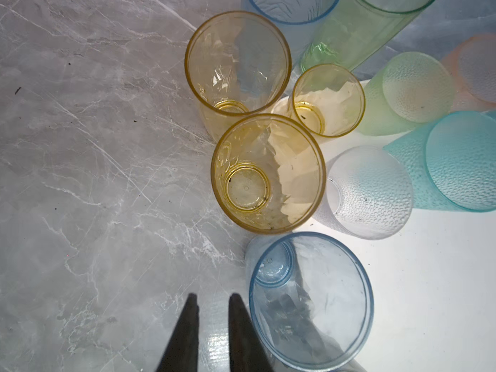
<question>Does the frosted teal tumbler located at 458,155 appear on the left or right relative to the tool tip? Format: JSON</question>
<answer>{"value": "right"}</answer>
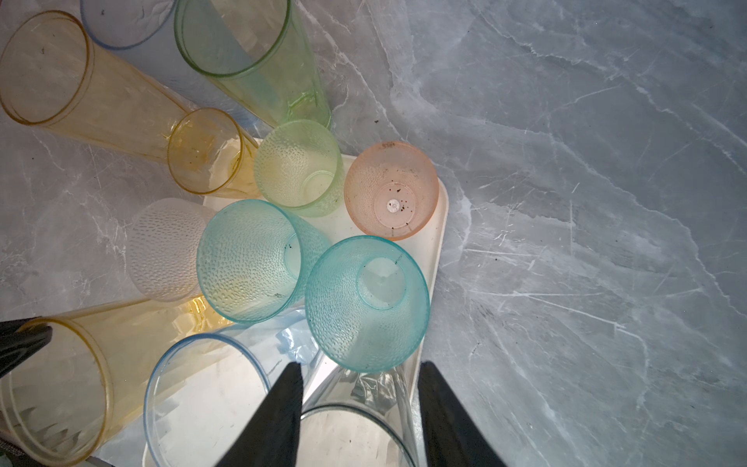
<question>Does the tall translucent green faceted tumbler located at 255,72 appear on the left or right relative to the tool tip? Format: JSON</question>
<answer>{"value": "left"}</answer>
